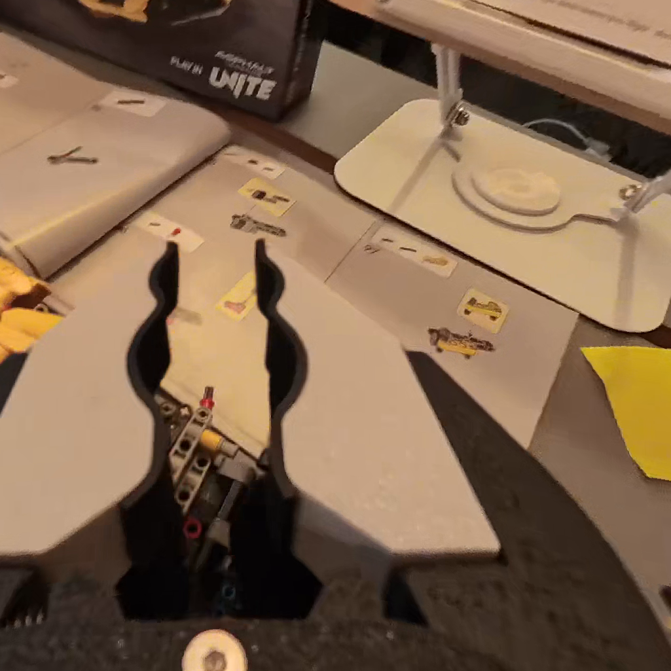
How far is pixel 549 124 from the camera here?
61.47 inches

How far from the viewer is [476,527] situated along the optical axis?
73 mm

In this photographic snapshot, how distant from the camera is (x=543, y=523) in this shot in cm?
7.5

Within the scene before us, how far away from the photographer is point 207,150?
35.5cm

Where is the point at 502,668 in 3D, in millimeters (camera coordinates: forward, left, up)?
(56, -14, -31)

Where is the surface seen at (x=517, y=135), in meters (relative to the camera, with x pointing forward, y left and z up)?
(0.461, -0.137, 0.166)

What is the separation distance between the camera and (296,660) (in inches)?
2.06

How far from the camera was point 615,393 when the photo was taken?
323 mm

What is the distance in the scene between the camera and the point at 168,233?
30.9 centimetres

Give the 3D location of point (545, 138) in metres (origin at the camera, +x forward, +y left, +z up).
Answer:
(0.482, -0.165, 0.170)

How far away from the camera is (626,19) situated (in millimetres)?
252

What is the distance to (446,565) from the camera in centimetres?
6.9
